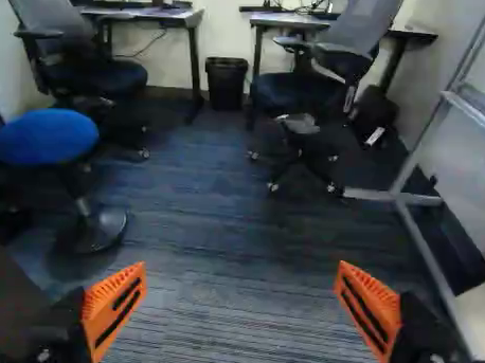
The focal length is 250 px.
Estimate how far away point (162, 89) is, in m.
2.561
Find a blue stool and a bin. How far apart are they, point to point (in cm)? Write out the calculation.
Blue stool: pixel (47, 141), depth: about 81.1 cm
Bin: pixel (227, 84), depth: about 223.8 cm
Offset across the image: about 104.7 cm
Depth offset = 223.8 - 81.1 = 142.7 cm
Total distance = sqrt(offset across the image^2 + depth offset^2) = sqrt(104.7^2 + 142.7^2) = 177.0 cm
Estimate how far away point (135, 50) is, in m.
2.367
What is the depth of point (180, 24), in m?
1.692
